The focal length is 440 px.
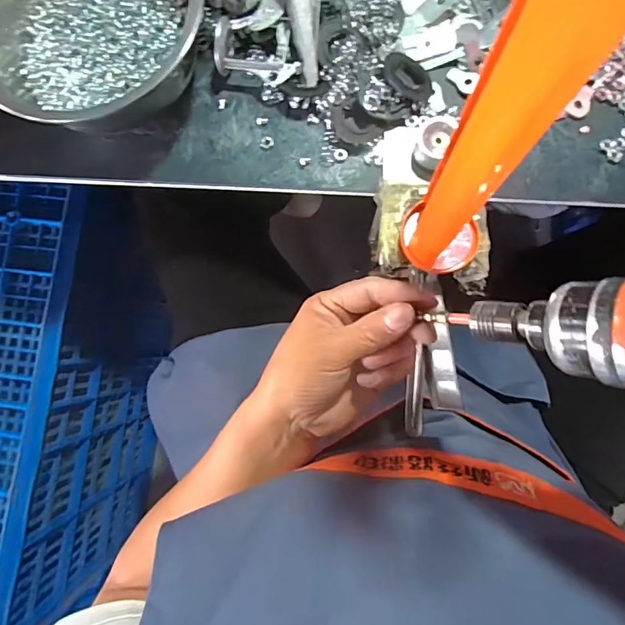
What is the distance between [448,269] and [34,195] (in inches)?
21.62

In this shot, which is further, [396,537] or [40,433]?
[40,433]

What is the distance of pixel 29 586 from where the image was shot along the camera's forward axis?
1.957 feet

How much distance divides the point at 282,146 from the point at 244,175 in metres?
0.041

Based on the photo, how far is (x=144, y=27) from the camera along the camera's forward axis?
0.356 metres

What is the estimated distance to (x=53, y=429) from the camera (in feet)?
1.916

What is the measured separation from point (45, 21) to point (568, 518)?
1.758ft

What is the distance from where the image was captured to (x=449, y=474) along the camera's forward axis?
0.281 meters

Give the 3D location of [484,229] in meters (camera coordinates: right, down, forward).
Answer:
(0.126, -0.062, 0.320)

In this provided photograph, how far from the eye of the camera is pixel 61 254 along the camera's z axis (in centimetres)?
55.0

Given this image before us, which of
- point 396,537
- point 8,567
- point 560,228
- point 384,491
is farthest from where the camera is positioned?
point 560,228

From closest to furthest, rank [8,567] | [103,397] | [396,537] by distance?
[396,537] → [8,567] → [103,397]

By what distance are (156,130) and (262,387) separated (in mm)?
249

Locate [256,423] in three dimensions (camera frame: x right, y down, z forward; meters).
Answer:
(-0.036, 0.070, 0.284)

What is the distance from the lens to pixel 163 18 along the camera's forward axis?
1.155 ft

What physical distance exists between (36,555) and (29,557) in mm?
18

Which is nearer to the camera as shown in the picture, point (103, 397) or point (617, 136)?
point (617, 136)

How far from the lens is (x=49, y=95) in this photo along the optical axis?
0.347 m

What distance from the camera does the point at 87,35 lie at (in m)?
0.355

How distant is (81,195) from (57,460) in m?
0.364

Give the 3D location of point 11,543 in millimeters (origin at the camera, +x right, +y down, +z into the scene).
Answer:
(-363, 275, 535)

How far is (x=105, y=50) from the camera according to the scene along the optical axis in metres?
0.360

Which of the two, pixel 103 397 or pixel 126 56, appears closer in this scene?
pixel 126 56
